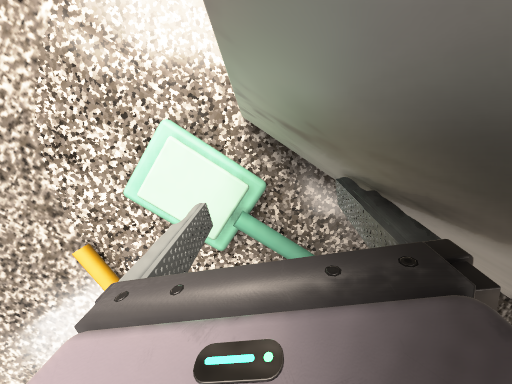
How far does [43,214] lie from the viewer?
0.874 ft

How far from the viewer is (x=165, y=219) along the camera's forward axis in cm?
25.7

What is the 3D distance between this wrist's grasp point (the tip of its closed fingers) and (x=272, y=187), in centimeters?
8.1

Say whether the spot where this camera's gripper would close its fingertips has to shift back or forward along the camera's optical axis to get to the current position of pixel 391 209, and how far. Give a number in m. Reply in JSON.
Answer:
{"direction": "back", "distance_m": 0.076}

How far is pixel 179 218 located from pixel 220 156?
0.09 metres

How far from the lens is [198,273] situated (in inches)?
3.02

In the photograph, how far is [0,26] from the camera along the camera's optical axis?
224mm

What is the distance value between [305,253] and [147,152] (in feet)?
0.70

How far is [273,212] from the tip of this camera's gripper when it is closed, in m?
0.09

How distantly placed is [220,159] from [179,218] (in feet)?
0.27

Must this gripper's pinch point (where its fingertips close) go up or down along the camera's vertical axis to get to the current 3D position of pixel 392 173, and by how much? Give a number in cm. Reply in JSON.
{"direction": "up", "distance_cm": 1.8}

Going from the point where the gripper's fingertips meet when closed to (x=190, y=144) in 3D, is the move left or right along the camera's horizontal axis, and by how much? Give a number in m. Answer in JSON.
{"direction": "left", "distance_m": 0.085}

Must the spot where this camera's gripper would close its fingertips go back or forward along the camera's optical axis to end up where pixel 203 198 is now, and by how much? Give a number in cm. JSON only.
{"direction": "forward", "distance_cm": 5.8}

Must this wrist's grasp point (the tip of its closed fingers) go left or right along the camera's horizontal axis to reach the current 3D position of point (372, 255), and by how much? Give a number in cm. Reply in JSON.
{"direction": "right", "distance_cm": 2.3}

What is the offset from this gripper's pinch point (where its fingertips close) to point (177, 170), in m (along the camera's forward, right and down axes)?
(0.051, -0.099, -0.034)

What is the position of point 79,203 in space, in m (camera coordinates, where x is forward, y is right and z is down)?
(0.264, -0.217, 0.014)

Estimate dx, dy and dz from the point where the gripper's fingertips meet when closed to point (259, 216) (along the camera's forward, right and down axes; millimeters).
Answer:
(87, -8, 21)

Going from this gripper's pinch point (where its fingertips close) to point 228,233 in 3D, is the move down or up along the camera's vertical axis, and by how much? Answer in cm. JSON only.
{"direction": "down", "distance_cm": 4.0}

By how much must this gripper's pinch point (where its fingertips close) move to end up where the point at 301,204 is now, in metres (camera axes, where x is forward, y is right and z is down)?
(0.085, 0.045, 0.006)

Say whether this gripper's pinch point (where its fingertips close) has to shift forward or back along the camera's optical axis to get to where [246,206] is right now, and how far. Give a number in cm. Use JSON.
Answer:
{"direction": "forward", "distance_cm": 6.7}
